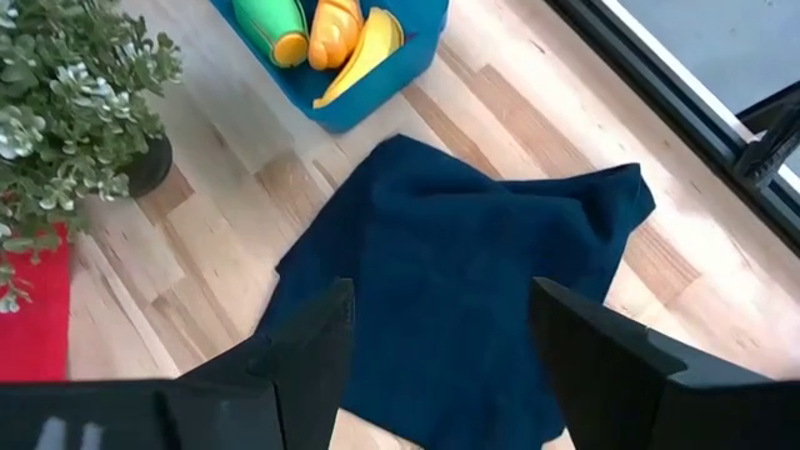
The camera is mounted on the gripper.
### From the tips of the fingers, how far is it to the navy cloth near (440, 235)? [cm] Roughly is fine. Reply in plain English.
The gap from the gripper tips to the navy cloth near (440, 235) is around 18 cm.

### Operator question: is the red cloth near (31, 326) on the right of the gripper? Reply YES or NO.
NO

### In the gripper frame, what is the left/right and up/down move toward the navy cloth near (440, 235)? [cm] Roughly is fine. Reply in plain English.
To line the gripper up with the navy cloth near (440, 235) in its own frame, it should move 1 cm to the right and 5 cm down.

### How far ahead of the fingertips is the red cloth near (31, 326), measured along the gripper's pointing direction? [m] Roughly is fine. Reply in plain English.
Projected onto the approach axis, the distance from the fingertips to the red cloth near (31, 326) comes to 0.16 m.

